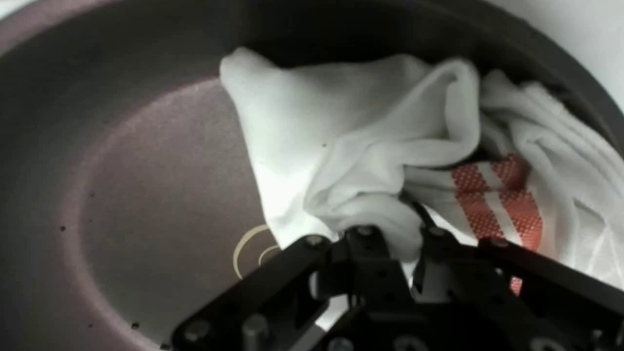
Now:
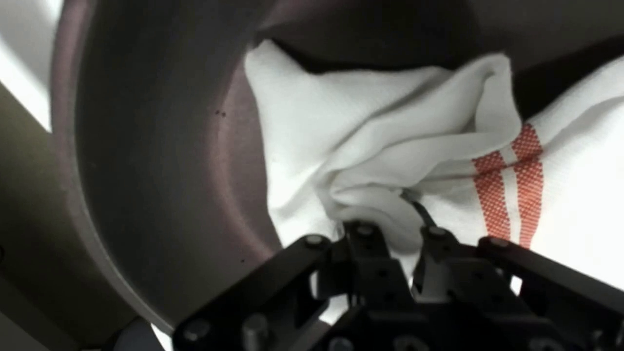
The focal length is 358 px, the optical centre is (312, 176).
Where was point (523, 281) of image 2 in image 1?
on the gripper
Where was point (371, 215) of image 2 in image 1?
moved
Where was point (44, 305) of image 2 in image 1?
out of view
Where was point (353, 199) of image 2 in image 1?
moved
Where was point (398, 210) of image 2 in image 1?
moved
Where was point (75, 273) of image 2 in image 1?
out of view
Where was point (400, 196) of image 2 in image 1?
moved
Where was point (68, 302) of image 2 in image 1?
out of view
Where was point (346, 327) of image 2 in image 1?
on the gripper
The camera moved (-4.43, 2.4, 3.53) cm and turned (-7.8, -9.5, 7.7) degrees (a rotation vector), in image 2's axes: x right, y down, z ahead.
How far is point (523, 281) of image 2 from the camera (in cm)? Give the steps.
Same point in image 1: it moves with the camera, so can't triangulate
Depth by eye ≈ 11.1 cm
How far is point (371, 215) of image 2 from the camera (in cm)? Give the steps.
Same point in image 1: it moved, so can't triangulate
Depth by eye ≈ 14.2 cm
